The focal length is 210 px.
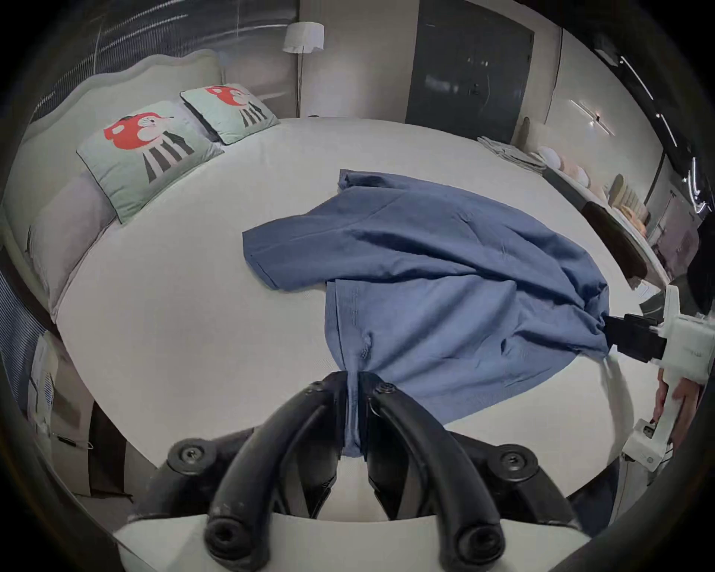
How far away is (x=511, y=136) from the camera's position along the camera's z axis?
1839 mm

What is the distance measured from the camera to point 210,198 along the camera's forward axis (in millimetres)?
328

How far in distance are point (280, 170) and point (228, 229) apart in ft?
0.695

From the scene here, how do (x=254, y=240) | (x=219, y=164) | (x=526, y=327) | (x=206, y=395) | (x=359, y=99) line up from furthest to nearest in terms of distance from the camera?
(x=359, y=99), (x=219, y=164), (x=254, y=240), (x=526, y=327), (x=206, y=395)

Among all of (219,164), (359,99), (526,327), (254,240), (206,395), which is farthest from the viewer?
(359,99)

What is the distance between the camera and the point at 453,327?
0.587 feet

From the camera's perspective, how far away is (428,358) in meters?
0.161

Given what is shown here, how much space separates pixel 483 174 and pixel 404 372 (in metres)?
0.613

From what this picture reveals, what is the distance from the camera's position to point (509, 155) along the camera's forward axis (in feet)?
2.327

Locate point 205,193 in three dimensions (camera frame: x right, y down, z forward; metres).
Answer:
(-0.324, -0.196, 0.345)

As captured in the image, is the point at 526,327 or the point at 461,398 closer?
the point at 461,398

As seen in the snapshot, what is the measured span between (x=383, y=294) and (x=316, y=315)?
0.215ft

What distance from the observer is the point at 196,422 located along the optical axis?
117 mm

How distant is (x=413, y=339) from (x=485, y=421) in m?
0.099

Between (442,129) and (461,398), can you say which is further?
(442,129)

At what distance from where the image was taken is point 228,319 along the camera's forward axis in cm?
18.1

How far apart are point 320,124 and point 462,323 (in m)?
1.022

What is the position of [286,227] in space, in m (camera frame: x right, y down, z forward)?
(-0.086, -0.070, 0.242)

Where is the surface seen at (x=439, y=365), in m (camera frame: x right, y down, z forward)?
(0.068, 0.066, 0.161)

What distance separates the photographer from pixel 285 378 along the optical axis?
0.500 ft

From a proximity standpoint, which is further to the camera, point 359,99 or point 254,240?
point 359,99

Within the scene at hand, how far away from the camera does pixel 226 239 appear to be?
0.827ft

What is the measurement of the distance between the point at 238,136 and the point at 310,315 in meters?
0.919
